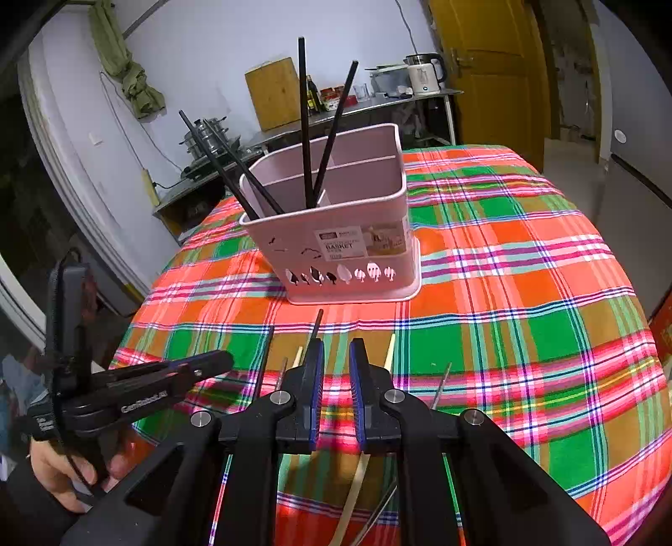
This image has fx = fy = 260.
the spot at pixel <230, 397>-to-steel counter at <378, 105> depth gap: 0.84 meters.
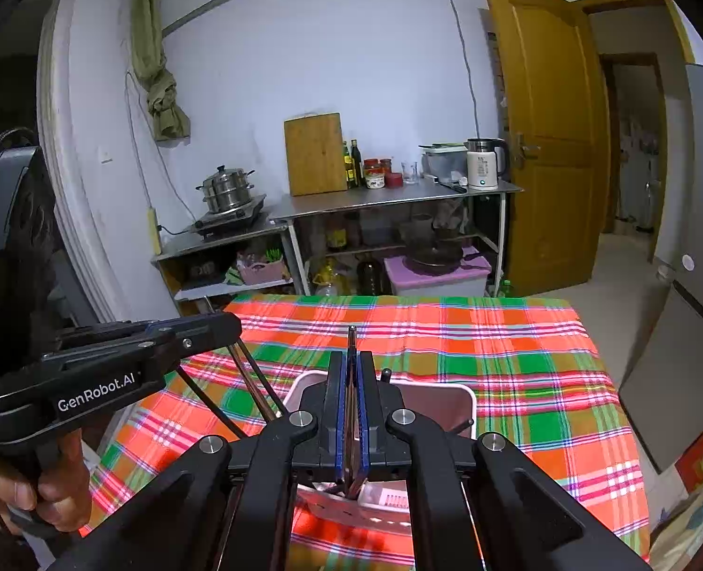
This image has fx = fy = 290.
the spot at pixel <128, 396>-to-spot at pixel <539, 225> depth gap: 1.29 meters.
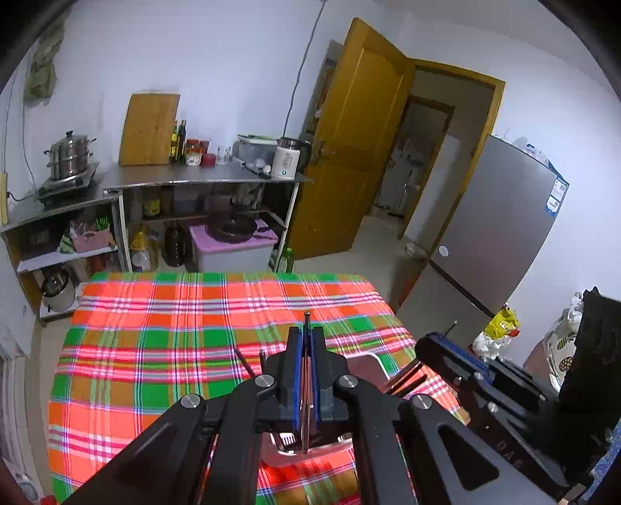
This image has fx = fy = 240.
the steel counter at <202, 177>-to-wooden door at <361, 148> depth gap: 0.58 meters.
